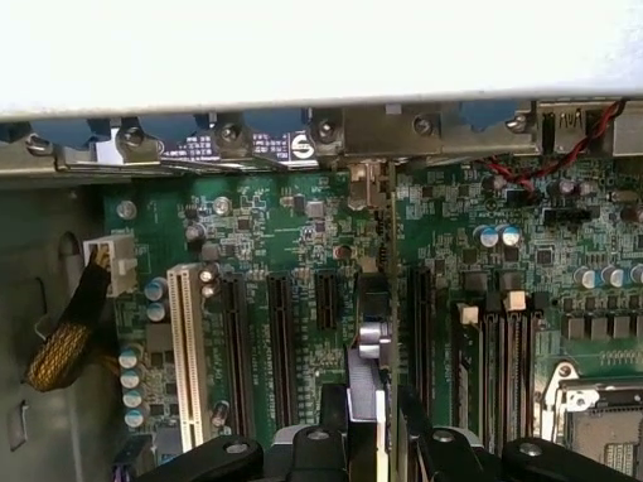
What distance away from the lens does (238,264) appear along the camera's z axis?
0.220 metres

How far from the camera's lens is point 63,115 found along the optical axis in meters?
0.065

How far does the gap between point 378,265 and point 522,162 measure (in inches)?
2.94

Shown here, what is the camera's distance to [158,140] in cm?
10.6

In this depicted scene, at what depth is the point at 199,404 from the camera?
215 mm

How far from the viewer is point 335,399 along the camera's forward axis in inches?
5.28

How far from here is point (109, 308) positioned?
22.0 cm

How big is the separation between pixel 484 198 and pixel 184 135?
0.505 feet

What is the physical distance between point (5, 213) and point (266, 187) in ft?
0.317

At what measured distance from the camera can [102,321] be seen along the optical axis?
0.217 m

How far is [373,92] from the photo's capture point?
2.52 inches

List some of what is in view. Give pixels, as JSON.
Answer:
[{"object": "gpu", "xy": [370, 357]}]

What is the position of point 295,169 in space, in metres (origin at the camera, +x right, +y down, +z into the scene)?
(-0.011, -0.030, 0.211)

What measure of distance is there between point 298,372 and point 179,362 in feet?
0.171

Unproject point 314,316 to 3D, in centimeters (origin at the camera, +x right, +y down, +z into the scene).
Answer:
(-0.3, 3.4, 22.3)

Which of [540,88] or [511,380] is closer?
[540,88]

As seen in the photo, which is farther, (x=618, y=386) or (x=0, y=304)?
(x=618, y=386)

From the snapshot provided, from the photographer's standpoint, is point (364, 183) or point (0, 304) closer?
point (0, 304)
